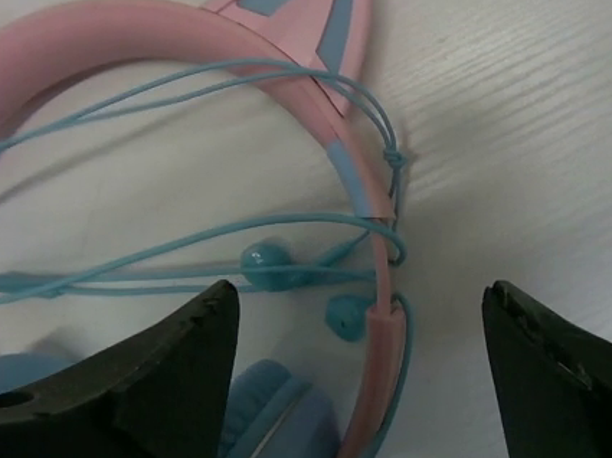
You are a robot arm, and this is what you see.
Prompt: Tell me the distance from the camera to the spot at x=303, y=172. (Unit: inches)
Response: The camera is 7.4 inches from the spot at x=303, y=172.

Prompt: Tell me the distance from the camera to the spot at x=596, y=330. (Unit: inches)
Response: The camera is 6.8 inches from the spot at x=596, y=330.

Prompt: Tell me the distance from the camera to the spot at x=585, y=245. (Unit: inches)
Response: The camera is 6.6 inches from the spot at x=585, y=245.

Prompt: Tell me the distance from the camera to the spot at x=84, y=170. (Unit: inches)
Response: The camera is 8.2 inches from the spot at x=84, y=170.

